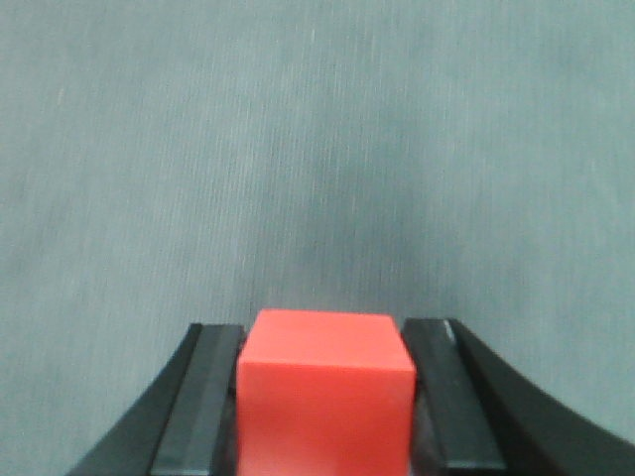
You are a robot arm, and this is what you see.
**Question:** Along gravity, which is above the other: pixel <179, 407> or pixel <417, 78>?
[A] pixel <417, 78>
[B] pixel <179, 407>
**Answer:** B

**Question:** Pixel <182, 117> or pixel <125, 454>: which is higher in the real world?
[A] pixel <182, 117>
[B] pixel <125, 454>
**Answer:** B

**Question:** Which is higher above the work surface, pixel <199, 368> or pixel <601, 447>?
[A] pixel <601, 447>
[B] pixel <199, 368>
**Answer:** A

